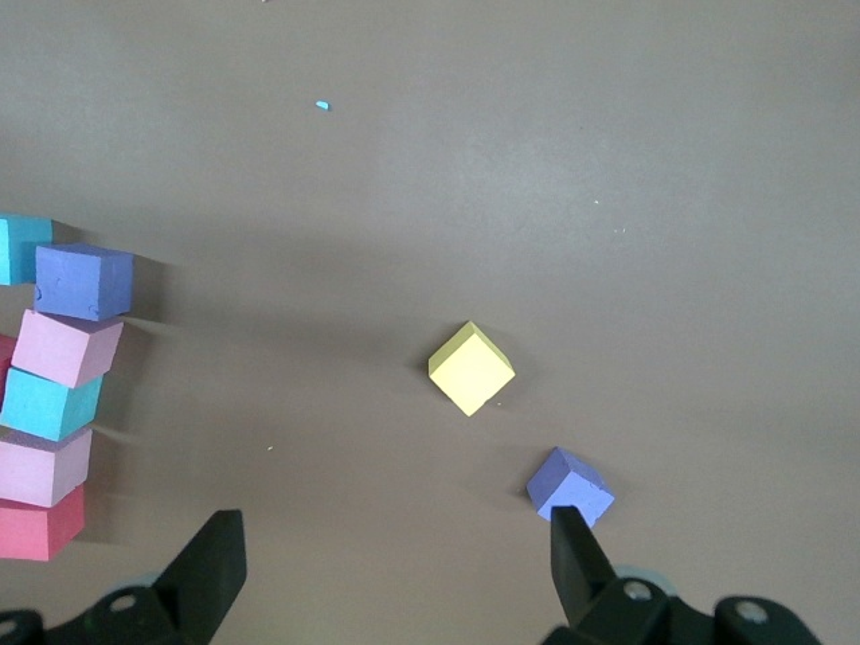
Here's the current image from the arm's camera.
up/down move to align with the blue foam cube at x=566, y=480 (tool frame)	down by 14 centimeters
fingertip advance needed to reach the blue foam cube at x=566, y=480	35 centimeters
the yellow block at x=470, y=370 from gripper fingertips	34 centimeters
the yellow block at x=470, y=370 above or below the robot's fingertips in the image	above
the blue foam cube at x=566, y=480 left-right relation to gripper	right
